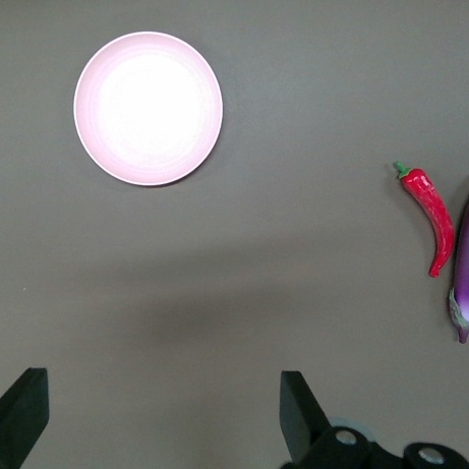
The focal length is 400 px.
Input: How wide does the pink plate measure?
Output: 197 mm
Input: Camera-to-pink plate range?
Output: 534 mm
